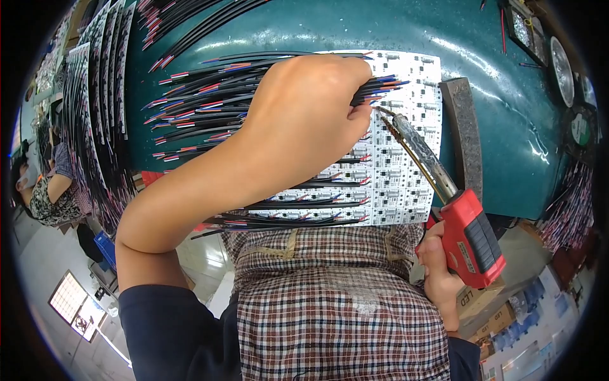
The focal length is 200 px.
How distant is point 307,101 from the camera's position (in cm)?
10.2

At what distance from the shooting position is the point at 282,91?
0.107m

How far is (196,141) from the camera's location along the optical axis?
8.48 inches

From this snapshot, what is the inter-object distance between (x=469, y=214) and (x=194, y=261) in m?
2.191

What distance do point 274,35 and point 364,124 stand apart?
131 mm

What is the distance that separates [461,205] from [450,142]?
0.351ft

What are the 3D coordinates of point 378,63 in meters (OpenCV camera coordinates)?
(0.068, -0.123, 0.154)

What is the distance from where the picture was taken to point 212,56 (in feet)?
0.540

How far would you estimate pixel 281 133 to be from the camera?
11.1 centimetres

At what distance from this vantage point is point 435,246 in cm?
15.4

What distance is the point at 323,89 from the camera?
0.322 feet

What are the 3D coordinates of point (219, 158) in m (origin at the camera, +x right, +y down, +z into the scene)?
(-0.063, -0.021, 0.125)

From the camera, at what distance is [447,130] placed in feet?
0.564

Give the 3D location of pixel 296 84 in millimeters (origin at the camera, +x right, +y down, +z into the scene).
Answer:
(-8, -60, 102)

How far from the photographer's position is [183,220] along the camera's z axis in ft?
0.423

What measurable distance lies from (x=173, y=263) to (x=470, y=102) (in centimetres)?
37.9

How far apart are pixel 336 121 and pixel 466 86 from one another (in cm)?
15.9
